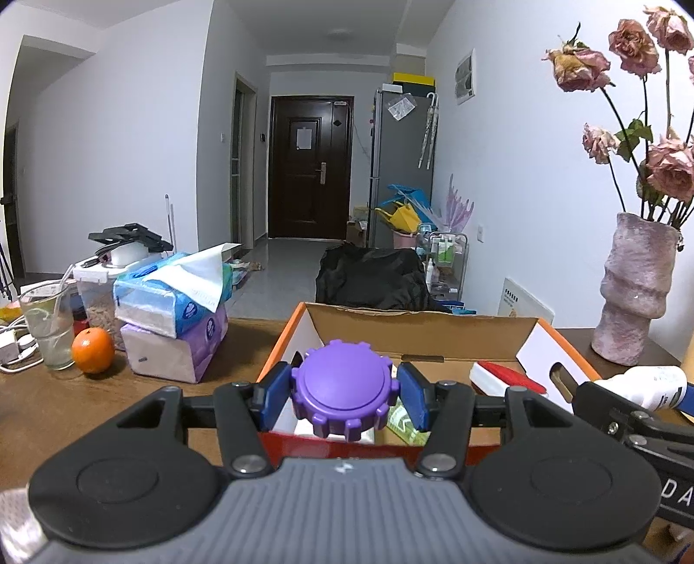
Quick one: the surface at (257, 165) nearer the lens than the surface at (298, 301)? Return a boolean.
false

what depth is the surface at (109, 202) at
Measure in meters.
Looks like 2.27 m.

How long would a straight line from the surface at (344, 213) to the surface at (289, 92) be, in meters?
roughly 1.96 m

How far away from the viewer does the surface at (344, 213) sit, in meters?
It's about 4.55 m away.

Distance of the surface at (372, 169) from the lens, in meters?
Estimated at 2.75 m.

